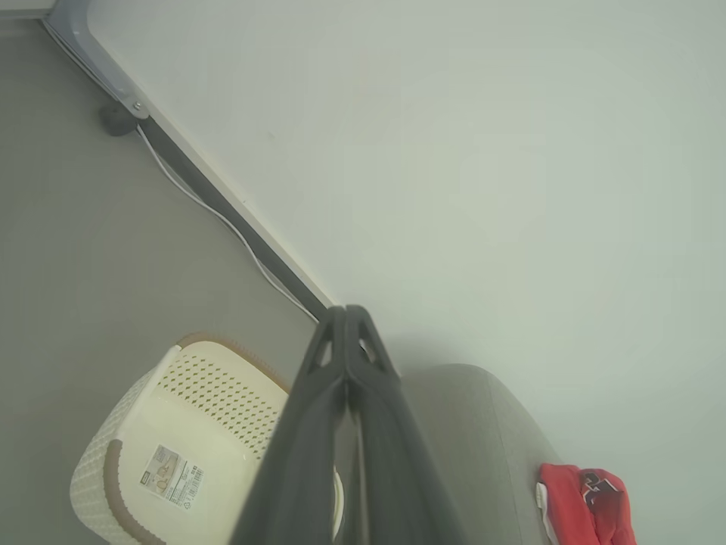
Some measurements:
> The point at (253, 147) — depth, in centimetres? Roughly is fine.
approximately 76 cm
> Compute the depth of the point at (375, 165) in camera coordinates. Give it in centimetres. Roughly is fine.
approximately 74 cm
> From the camera's point of view, is the point at (719, 79) more than 140 cm away?
no
> Any idea how far the point at (445, 243) is from the point at (87, 231), in centimetres? Roughly is fine.
approximately 67 cm
> Between the point at (327, 285) and the point at (719, 79), how far is it, in centimetres? Roughly is fine.
approximately 82 cm
> From where this photo was taken, how far away is the point at (87, 231), in centimetres? Roughly is fine.
approximately 57 cm
> For this image, determine the depth of the point at (631, 112). Give it in centimetres. Roughly is fine.
approximately 62 cm
